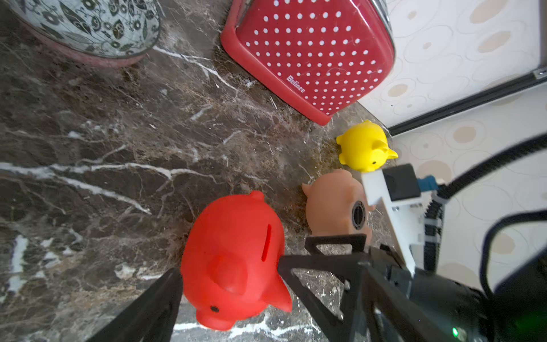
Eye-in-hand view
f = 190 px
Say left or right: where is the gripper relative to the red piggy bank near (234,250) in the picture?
right

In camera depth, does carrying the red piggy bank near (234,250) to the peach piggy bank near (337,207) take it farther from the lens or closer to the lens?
farther

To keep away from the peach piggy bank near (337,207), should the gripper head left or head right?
left

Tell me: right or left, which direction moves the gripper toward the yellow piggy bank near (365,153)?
right

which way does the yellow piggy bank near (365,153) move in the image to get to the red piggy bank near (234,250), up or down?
down

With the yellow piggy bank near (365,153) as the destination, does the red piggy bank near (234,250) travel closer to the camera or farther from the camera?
farther

